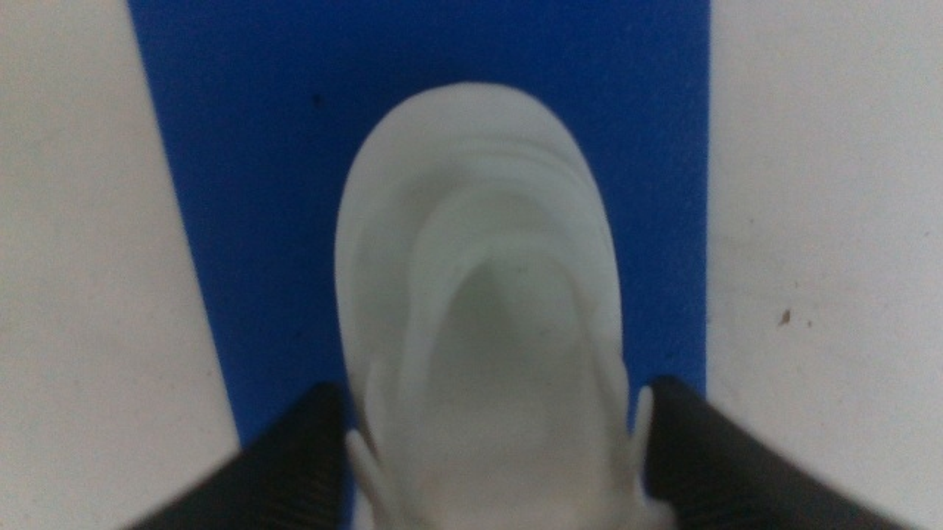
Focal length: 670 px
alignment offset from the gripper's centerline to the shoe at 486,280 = 2 millimeters to the left, 24 millimeters up
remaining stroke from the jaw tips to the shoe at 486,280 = 11 millimeters
